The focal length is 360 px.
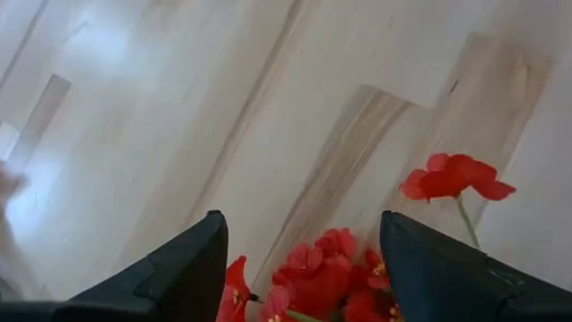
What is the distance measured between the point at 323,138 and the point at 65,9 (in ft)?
0.78

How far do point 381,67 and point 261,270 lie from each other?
0.13 m

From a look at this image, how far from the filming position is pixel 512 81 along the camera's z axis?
186mm

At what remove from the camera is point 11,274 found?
0.25 metres

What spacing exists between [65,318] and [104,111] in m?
0.25

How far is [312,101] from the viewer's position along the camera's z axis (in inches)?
8.35

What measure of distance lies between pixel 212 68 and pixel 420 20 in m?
0.13

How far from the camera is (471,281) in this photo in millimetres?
66

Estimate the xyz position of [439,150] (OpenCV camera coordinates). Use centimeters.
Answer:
(7.9, -0.5, 18.8)

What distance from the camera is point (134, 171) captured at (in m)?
0.24

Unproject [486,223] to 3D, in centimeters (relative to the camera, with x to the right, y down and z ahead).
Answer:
(9.7, 3.1, 17.8)

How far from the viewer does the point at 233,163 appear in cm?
21.8

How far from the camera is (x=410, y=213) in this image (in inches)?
7.38

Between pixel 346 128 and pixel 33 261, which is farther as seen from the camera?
pixel 33 261

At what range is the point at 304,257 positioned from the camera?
0.19m

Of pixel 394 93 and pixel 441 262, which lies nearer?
pixel 441 262

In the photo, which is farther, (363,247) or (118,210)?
(118,210)

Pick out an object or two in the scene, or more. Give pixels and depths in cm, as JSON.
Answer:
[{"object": "red sprig", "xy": [319, 294], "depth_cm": 16.2}]
